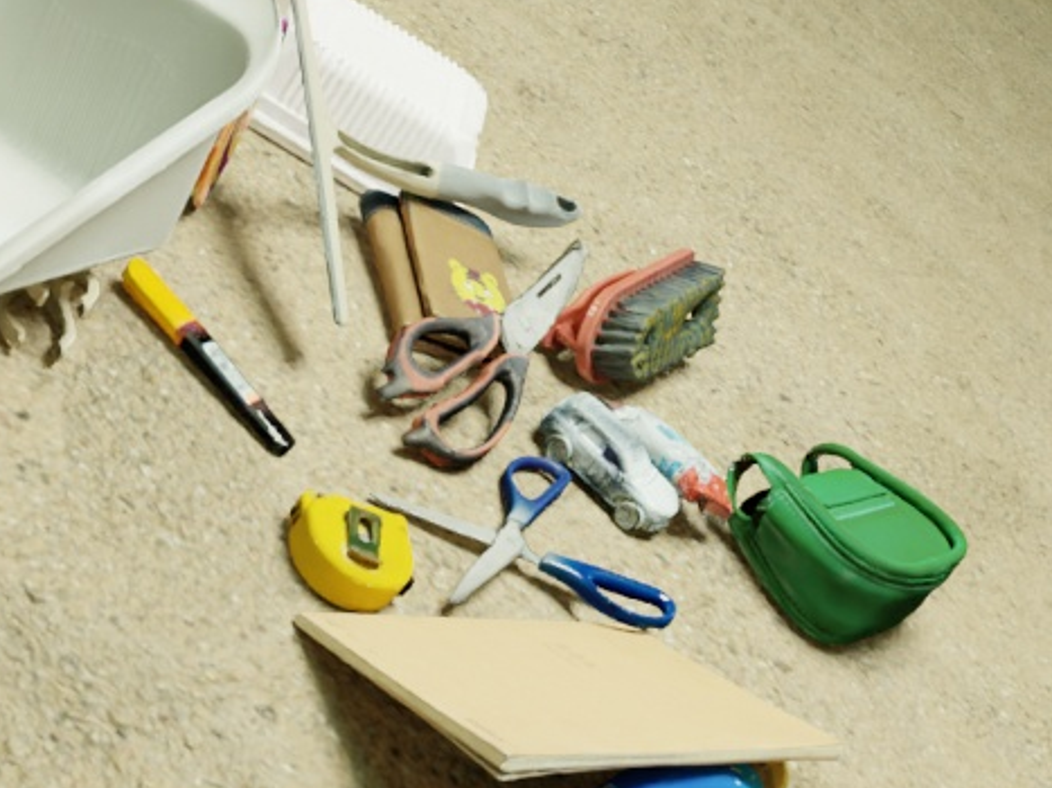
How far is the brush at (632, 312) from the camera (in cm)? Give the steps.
Opposite edges: (573, 366), (722, 271)
True span across the line of sight ≈ 10.7 cm
Span in pixels = √((722 − 573)² + (366 − 271)²) = 177 px
Focal length ≈ 2070 px
Depth = focal length × true span / span in pixels = 2070 × 10.7 / 177 = 125.1 cm
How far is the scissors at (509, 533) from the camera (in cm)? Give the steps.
Opposite edges: (375, 499), (674, 618)
True span across the line of sight ≈ 16.2 cm
Span in pixels = √((674 − 375)² + (618 − 499)²) = 322 px
Depth = focal length × true span / span in pixels = 2070 × 16.2 / 322 = 104.1 cm
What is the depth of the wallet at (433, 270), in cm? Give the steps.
Opposite edges: (371, 191), (412, 324)
True span across the line of sight ≈ 7.9 cm
Span in pixels = √((412 − 371)² + (324 − 191)²) = 139 px
Depth = focal length × true span / span in pixels = 2070 × 7.9 / 139 = 117.6 cm
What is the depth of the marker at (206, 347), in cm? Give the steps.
Opposite edges: (125, 267), (289, 450)
True span across the line of sight ≈ 11.9 cm
Span in pixels = √((289 − 125)² + (450 − 267)²) = 246 px
Depth = focal length × true span / span in pixels = 2070 × 11.9 / 246 = 100.1 cm
